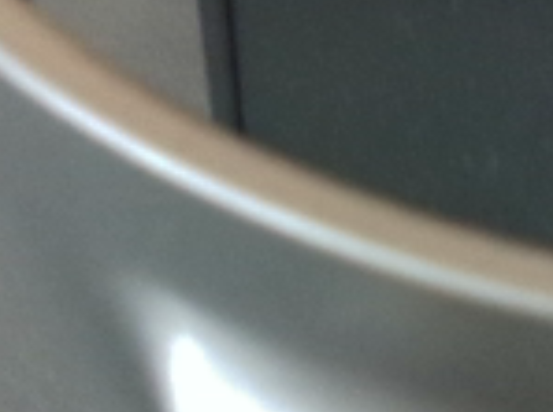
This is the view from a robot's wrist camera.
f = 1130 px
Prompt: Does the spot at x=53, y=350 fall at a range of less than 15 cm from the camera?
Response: no

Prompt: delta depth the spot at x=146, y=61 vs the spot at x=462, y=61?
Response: by 27 cm

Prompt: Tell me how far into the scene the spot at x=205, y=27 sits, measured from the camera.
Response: Approximately 20 cm.

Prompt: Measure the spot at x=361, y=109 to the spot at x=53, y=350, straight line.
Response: Roughly 20 cm in a straight line.

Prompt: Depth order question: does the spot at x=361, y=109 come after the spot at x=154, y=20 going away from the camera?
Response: no

